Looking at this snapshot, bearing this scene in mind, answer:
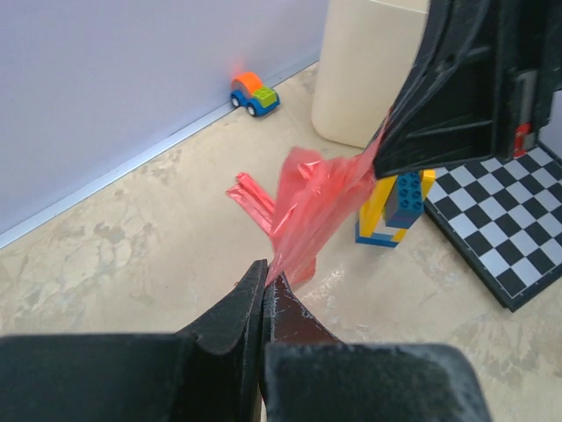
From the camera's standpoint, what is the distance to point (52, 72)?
41.1cm

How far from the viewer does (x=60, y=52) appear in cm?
40.3

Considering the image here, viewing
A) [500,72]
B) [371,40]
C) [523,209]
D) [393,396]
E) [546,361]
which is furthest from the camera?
[523,209]

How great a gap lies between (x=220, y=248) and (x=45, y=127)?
284 mm

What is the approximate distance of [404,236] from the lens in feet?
1.663

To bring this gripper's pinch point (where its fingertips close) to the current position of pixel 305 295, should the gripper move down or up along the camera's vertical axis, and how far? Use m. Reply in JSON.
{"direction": "down", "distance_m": 0.093}

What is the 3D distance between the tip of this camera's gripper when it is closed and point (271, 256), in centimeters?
36.9

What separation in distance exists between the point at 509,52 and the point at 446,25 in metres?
0.036

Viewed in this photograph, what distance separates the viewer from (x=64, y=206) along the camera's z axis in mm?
522

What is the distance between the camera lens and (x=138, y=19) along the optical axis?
44.4cm

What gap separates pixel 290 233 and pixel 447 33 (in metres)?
0.142

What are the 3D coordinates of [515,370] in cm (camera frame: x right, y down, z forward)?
(31.6, 21.6, 46.7)

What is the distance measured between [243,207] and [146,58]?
258 mm

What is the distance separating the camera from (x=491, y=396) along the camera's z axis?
0.448 metres

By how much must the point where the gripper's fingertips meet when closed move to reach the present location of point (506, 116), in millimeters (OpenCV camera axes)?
(132, -79, 43)

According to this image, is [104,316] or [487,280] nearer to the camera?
[104,316]

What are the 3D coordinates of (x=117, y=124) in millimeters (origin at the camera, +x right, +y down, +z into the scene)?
(-263, -139, 527)

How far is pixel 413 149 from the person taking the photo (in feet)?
0.701

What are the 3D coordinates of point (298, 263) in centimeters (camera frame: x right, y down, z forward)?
(0.5, 2.2, 15.4)

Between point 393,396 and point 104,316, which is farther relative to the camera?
point 104,316

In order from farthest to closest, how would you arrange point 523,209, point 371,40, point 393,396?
point 523,209
point 371,40
point 393,396

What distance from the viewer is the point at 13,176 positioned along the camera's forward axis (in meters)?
0.461

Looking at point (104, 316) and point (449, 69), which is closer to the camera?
point (449, 69)

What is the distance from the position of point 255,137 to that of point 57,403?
2.013 feet

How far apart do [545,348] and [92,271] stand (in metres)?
0.654

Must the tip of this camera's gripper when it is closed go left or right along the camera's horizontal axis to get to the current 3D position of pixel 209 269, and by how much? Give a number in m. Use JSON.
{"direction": "left", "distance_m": 0.103}

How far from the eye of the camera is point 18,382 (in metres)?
0.031
